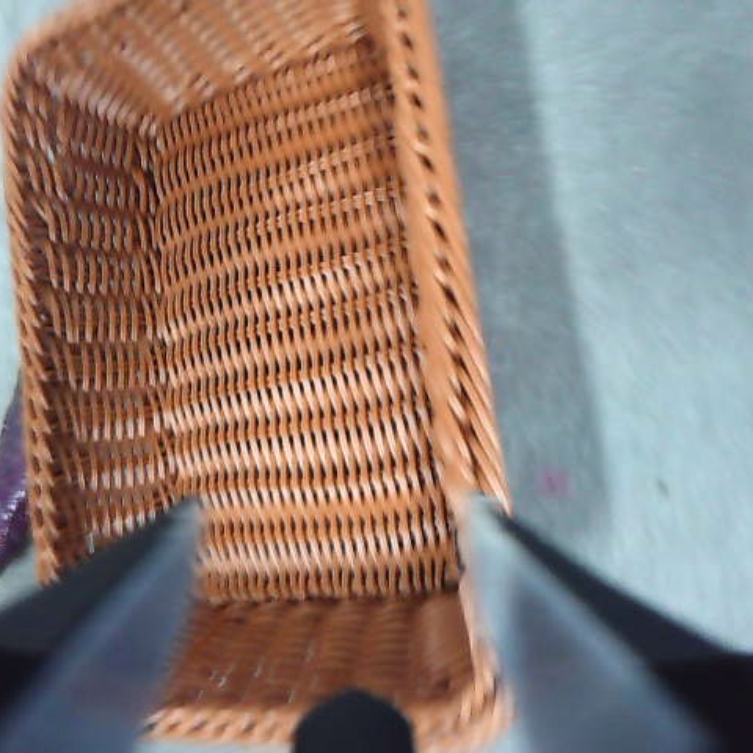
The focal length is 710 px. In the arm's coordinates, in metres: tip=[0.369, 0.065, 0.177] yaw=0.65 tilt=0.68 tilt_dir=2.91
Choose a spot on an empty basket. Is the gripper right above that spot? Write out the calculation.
Empty basket: pixel (269, 314)
Going straight down, the gripper lands at: (541, 508)
Offset right in the picture ≈ -0.106 m
Offset up in the picture ≈ 0.080 m
Picture right, in the arm's axes = (cos(yaw), sin(yaw)) = (cos(0.65), sin(0.65)) = (0.796, 0.605)
Picture up, in the arm's axes = (-sin(yaw), cos(yaw)) = (-0.605, 0.796)
Move = offset right × picture right + offset up × picture up = -0.106 × (0.796, 0.605) + 0.080 × (-0.605, 0.796) = (-0.133, 0.000) m
New position = tip + move = (0.369, 0.065) + (-0.133, 0.000) = (0.236, 0.065) m
Length of the move = √((-0.133)² + 0.000²) = 0.133 m
Lined up (within 0.02 m)? 0.133 ≥ 0.02, so no
